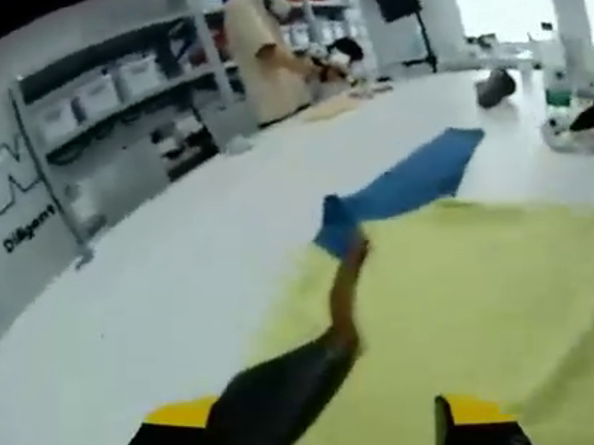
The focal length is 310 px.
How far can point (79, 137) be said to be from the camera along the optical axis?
188.2 centimetres

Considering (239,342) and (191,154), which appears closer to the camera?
(239,342)

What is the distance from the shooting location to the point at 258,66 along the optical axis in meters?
1.277

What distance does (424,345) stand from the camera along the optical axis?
7.03 inches

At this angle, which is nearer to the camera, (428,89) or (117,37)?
(428,89)

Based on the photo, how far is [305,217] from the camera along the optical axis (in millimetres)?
419

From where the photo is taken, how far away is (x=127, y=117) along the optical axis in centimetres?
233.5

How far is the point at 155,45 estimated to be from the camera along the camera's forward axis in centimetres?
243.3

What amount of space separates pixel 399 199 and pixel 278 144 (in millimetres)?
620

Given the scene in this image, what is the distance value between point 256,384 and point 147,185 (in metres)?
1.776

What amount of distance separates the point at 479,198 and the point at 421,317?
0.197 metres

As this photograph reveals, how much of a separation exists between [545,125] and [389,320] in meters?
0.444

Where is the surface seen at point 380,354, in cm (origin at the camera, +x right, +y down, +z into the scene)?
(5.5, 8.7, 18.8)

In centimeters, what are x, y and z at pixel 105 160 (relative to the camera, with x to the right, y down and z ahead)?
(-161.0, -56.8, 222.6)

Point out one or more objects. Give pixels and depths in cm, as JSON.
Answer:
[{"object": "black sleeve", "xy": [270, 400], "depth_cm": 17.3}]

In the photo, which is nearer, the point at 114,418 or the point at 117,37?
the point at 114,418

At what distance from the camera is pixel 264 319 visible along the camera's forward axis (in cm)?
26.4

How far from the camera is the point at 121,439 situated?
0.189 metres
